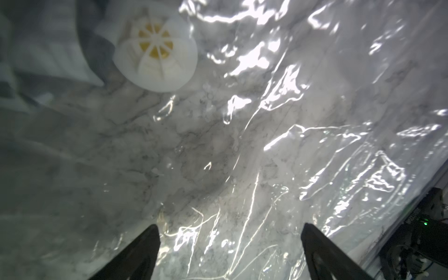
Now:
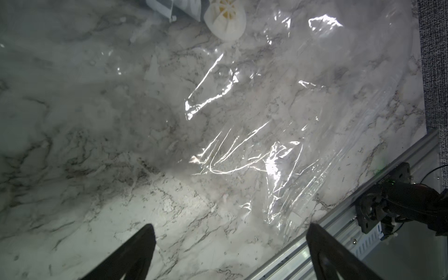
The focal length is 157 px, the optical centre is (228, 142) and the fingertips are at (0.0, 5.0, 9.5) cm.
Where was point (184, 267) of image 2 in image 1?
out of view
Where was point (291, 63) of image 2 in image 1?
[291, 103]
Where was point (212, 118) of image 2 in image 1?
[179, 214]
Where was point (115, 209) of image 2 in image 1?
out of view
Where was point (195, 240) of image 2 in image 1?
out of view
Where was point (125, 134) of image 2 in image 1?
out of view
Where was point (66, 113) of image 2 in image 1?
out of view
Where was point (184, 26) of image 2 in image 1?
[112, 85]
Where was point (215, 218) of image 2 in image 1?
out of view
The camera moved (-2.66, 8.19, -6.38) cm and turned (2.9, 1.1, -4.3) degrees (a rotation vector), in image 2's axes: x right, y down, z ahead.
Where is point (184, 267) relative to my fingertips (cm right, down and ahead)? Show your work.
Match in image 1: out of view, so can't triangulate
Depth by eye ≈ 17.9 cm
Right of the camera ≈ -5.1 cm
Down from the camera ≈ 13.4 cm
Offset = (right, down, depth) − fingertips = (-5.1, 13.4, 17.9) − (0.0, 5.0, 9.5) = (-5.1, 8.4, 8.4) cm
Would the fingertips close on that exact spot? no
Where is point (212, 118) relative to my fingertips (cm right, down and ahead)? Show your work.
Match in image 1: (179, 214)
Lens distortion: small
Without the rotation = (179, 214) rotated by (-2.9, -1.1, 4.3) degrees = (169, 220)
Shift in y = 220 − 118 = 102 px
Pixels from centre = 220 − 142 = 78 px
Depth = (focal length × move down − pixels from centre × move ahead) / shift = (157 × 8.19 − 78 × (-6.38)) / 102 = (1285.83 − (-497.64)) / 102 = 1783.47 / 102 = 17.5 cm
Right of the camera ≈ -1.8 cm
Down from the camera ≈ -2.5 cm
Offset = (right, down, depth) − fingertips = (-1.8, -2.5, 17.5) − (0.0, 5.0, 9.5) = (-1.8, -7.5, 8.0) cm
Would the fingertips close on that exact spot? no
